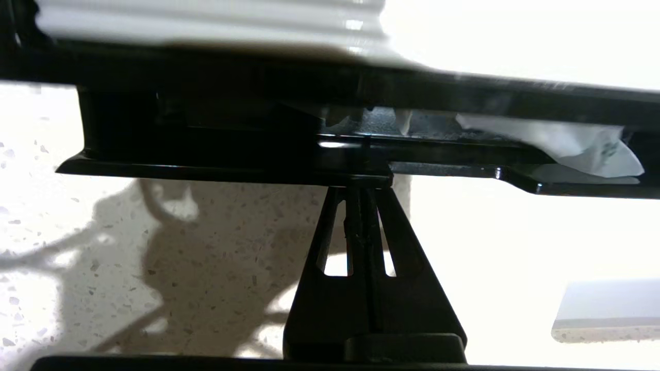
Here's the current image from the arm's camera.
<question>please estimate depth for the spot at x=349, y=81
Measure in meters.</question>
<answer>About 0.073 m</answer>
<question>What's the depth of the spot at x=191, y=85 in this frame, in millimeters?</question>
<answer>About 71 mm</answer>
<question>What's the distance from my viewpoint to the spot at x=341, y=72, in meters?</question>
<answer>About 0.073 m</answer>
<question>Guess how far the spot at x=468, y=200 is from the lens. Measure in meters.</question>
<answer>About 0.168 m</answer>
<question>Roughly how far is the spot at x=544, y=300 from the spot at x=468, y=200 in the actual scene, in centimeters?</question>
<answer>About 8.8 cm</answer>
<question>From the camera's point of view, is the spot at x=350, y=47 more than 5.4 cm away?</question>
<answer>Yes</answer>
